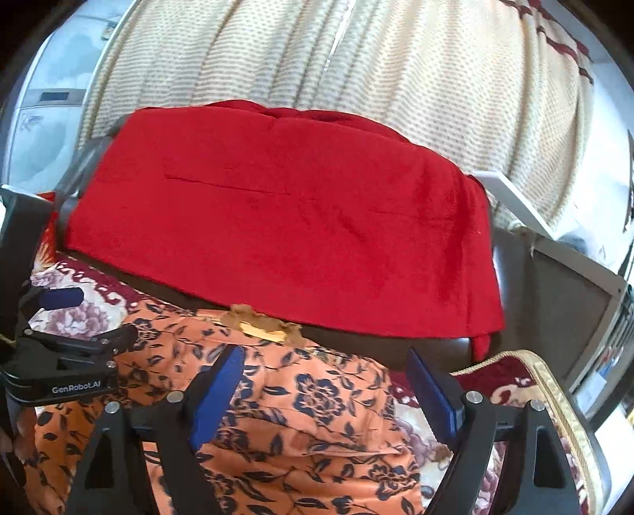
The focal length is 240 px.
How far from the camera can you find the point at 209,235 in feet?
1.282

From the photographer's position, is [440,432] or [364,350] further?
[364,350]

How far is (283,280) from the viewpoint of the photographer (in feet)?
1.300

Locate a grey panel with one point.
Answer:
(555, 297)

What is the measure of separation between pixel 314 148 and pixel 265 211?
0.157m

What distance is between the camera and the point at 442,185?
1.415ft

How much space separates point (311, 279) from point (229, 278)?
0.139 meters

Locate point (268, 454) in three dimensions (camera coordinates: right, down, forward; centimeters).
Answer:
(-4.8, 16.6, 17.7)

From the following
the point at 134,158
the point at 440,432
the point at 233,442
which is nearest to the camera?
the point at 440,432

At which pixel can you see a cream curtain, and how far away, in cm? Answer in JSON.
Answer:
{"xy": [357, 79], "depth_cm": 52.4}

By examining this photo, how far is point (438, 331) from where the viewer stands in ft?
1.326

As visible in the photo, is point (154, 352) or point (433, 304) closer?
point (154, 352)

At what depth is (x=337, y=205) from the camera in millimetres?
413

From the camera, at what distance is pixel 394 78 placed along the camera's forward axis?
525 mm

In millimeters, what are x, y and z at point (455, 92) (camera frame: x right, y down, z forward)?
(430, -581, 513)

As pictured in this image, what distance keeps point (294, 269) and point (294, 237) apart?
0.055 m

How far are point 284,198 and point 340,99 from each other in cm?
41.1

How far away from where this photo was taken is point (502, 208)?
2.053ft

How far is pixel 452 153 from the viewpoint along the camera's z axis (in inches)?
23.79
